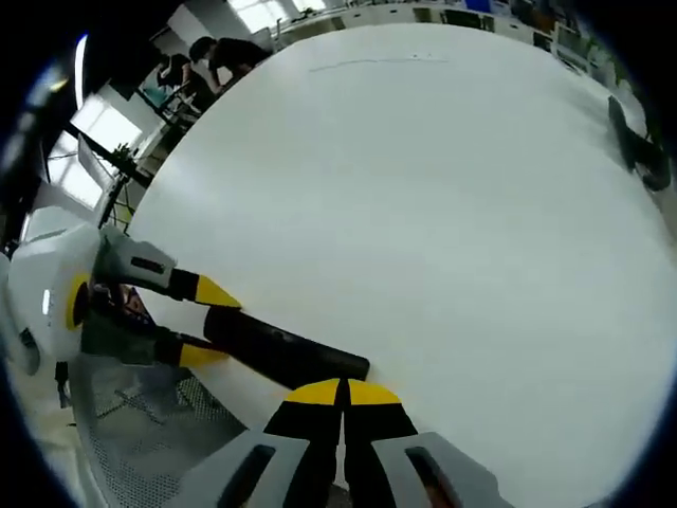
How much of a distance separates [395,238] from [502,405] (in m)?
0.14

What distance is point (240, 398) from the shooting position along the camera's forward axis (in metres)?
0.16

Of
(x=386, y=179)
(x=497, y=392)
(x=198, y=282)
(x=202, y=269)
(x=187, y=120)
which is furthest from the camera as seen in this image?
(x=187, y=120)

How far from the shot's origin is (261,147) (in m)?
0.26

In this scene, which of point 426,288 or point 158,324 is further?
point 158,324

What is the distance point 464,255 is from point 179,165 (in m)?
0.59

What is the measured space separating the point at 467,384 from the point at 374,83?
1.232 feet

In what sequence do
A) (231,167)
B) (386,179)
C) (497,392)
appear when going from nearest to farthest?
(497,392) → (386,179) → (231,167)

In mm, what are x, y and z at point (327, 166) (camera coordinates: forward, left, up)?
(205, 13, 104)

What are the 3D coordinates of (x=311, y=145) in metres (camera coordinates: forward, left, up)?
(0.226, 0.033, 0.144)

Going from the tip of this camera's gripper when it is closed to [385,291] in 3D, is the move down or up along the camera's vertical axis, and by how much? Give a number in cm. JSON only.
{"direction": "up", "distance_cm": 4.1}

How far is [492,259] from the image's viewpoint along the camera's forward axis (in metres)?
0.13

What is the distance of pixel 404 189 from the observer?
0.17 meters

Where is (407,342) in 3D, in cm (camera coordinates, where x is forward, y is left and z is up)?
(13.3, -4.3, -4.6)

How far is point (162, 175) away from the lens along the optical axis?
437mm

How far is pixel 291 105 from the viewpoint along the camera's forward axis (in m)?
0.29

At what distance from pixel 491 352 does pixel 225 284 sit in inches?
9.11

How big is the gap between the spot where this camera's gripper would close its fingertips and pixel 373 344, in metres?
0.02

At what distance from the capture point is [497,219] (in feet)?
0.44

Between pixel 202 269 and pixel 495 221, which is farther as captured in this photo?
pixel 202 269

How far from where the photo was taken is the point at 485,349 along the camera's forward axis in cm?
11.4

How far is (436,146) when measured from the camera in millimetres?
172

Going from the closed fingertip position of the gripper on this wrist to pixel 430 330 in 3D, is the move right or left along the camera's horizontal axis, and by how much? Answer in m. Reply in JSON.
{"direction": "right", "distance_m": 0.046}

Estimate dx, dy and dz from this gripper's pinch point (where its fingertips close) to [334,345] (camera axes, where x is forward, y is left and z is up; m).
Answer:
(0.021, 0.015, 0.004)

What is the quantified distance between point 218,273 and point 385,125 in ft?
0.78

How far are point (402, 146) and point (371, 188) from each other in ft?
0.20

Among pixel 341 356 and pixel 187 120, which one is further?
pixel 187 120
